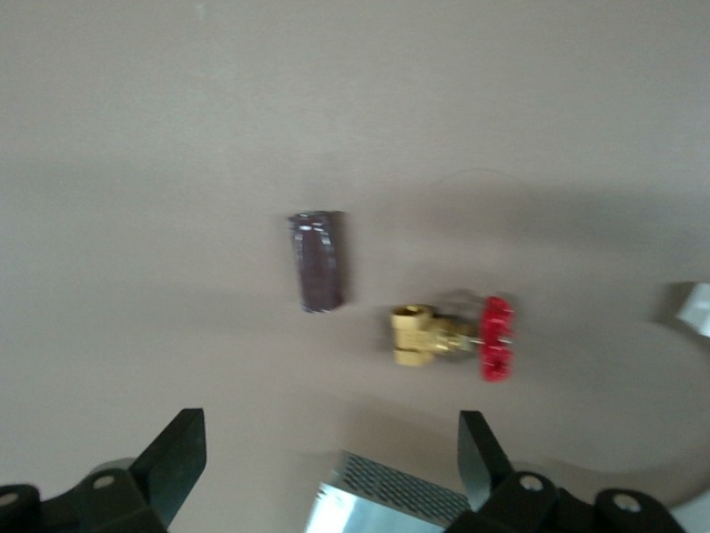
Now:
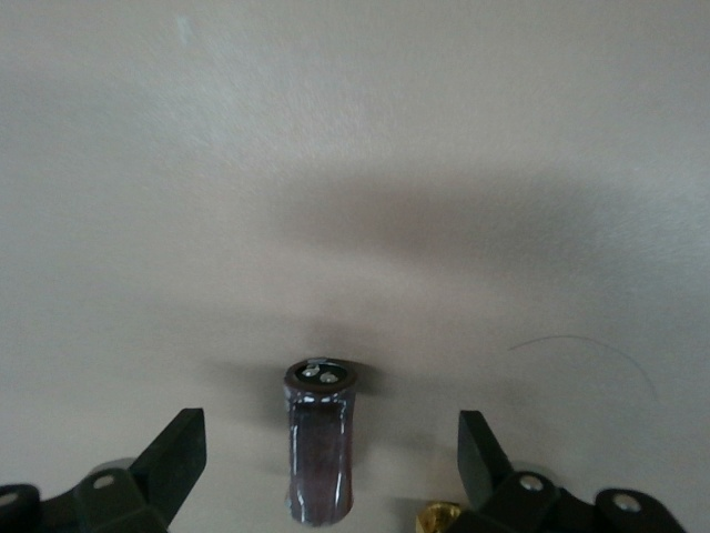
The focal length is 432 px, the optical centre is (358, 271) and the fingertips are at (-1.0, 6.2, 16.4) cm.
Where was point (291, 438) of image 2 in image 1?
[296, 253]
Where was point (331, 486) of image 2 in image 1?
[326, 283]
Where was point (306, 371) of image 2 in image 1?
[301, 215]
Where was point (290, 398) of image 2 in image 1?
[291, 227]
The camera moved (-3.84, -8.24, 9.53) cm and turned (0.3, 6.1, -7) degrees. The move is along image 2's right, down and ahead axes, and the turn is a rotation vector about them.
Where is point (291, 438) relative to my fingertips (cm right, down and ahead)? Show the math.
In image 1: (296, 253)
Lens distortion: small
With the camera's turn undone = (296, 253) rotated by (-0.3, -6.1, 7) degrees = (251, 244)
Disparity in y = 244 - 438 = -194 px
Pixels from centre = 244 - 271 = -27 px
Depth = (focal length · move down - pixels from centre · move ahead) / disparity = (432 · (-8.24) - (-27) · 9.53) / (-194) = (-3559.68 - (-257.31)) / (-194) = -3302.37 / (-194) = 17.0 cm
Right of the camera = (x - centre x) · depth / focal length = (291 - 358) · 17.0 / 432 = -2.6 cm
Down from the camera = (y - centre y) · depth / focal length = (438 - 271) · 17.0 / 432 = 6.6 cm
From the fingertips = (right, down, depth) - fingertips = (-2.6, 6.6, 17.0) - (-1.0, 6.2, 16.4) = (-1.6, 0.4, 0.6) cm
Between the fingers? maybe
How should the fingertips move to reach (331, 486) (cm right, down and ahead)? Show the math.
In image 1: (326, 283)
Lens distortion: small
With the camera's turn undone = (326, 283) rotated by (-0.3, -6.1, 7) degrees = (278, 279)
Disparity in y = 279 - 486 = -207 px
Pixels from centre = 279 - 271 = 8 px
Depth = (focal length · move down - pixels from centre · move ahead) / disparity = (432 · (-8.24) - 8 · 9.53) / (-207) = (-3559.68 - 76.24) / (-207) = -3635.92 / (-207) = 17.6 cm
Right of the camera = (x - centre x) · depth / focal length = (331 - 358) · 17.6 / 432 = -1.1 cm
Down from the camera = (y - centre y) · depth / focal length = (486 - 271) · 17.6 / 432 = 8.8 cm
From the fingertips = (right, down, depth) - fingertips = (-1.1, 8.8, 17.6) - (-1.0, 6.2, 16.4) = (-0.1, 2.6, 1.2) cm
Between the fingers? no
